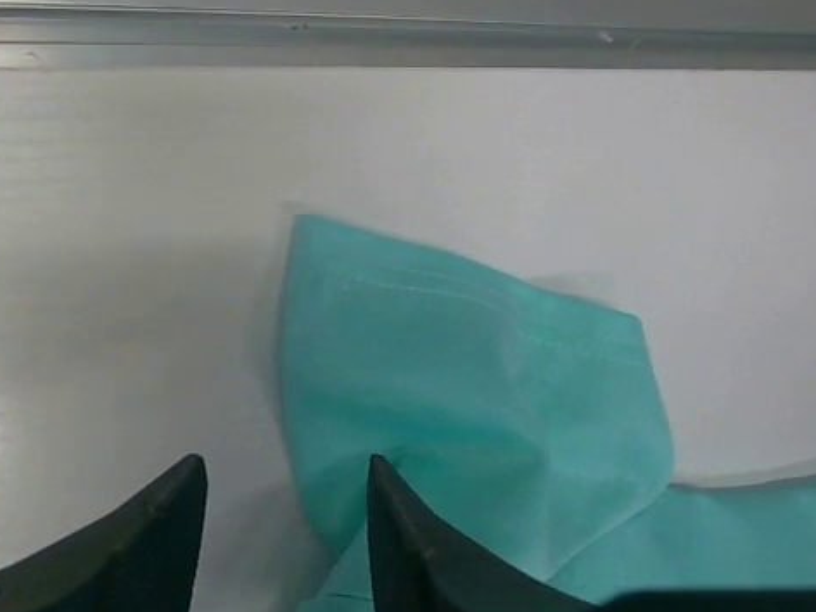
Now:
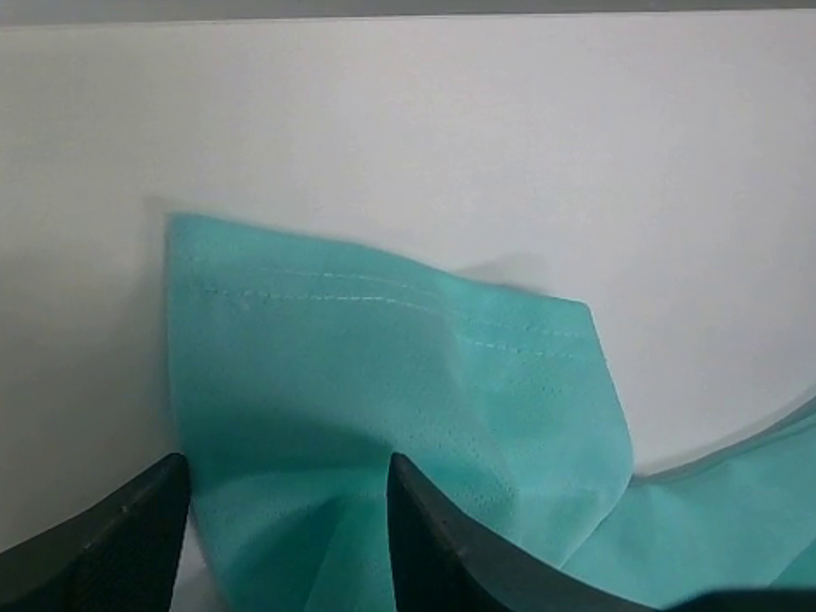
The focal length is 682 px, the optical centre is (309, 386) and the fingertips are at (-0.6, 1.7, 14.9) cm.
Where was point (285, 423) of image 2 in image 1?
[367, 380]
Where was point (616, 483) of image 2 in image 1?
[656, 479]
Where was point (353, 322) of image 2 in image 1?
[430, 310]
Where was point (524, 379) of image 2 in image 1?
[574, 374]
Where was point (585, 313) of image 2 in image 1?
[636, 325]
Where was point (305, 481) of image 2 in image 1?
[376, 428]
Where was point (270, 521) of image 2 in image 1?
[346, 454]
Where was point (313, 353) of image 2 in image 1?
[397, 330]
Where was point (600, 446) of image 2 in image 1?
[641, 443]
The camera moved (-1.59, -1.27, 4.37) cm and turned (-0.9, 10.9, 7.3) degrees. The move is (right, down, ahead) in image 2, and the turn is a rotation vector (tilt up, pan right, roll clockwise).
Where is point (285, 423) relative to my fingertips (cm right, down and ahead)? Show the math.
Match in image 1: (367, 380)
Lens distortion: small
Without the rotation = (367, 380) rotated by (0.9, -10.9, -7.3) degrees = (235, 370)
Disparity in y = 370 - 423 = -53 px
Pixels from centre = 370 - 386 = -16 px
Depth = (focal length * move down - pixels from centre * move ahead) / disparity = (682 * (-1.27) - (-16) * 4.37) / (-53) = (-866.14 - (-69.92)) / (-53) = -796.22 / (-53) = 15.0 cm
Right of the camera = (x - centre x) * depth / focal length = (285 - 309) * 15.0 / 682 = -0.5 cm
Down from the camera = (y - centre y) * depth / focal length = (423 - 386) * 15.0 / 682 = 0.8 cm
From the fingertips = (right, down, depth) - fingertips = (-0.5, 0.8, 15.0) - (-0.6, 1.7, 14.9) = (0.1, -0.9, 0.1) cm
Would the fingertips close on that exact spot? maybe
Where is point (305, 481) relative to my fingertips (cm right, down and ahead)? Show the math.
Match in image 1: (376, 428)
Lens distortion: small
Without the rotation = (376, 428) rotated by (0.9, -10.9, -7.3) degrees = (250, 417)
Disparity in y = 417 - 481 = -64 px
Pixels from centre = 417 - 386 = 31 px
Depth = (focal length * move down - pixels from centre * move ahead) / disparity = (682 * (-1.27) - 31 * 4.37) / (-64) = (-866.14 - 135.47) / (-64) = -1001.61 / (-64) = 15.7 cm
Right of the camera = (x - centre x) * depth / focal length = (305 - 309) * 15.7 / 682 = -0.1 cm
Down from the camera = (y - centre y) * depth / focal length = (481 - 386) * 15.7 / 682 = 2.2 cm
From the fingertips = (right, down, depth) - fingertips = (-0.1, 2.2, 15.7) - (-0.6, 1.7, 14.9) = (0.5, 0.5, 0.8) cm
Would the fingertips close on that exact spot? yes
